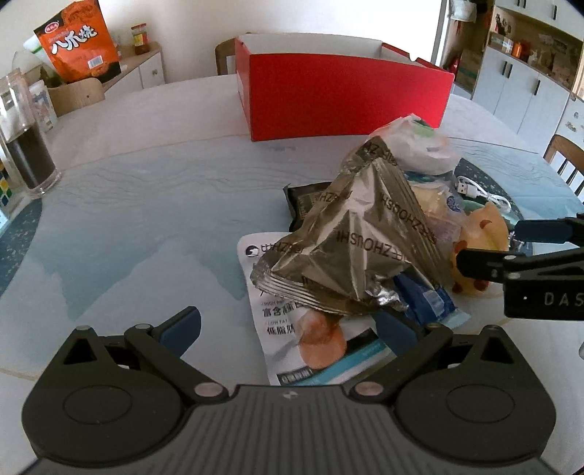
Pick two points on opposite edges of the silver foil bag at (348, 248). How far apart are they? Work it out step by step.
Real size ~ 9.4 cm
Opposite edges: (277, 295), (418, 203)
Size in the image = sqrt((418 - 277)**2 + (295 - 203)**2) = 168 px
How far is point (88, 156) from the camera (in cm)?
30.1
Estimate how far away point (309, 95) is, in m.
0.269
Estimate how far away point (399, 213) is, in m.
0.139
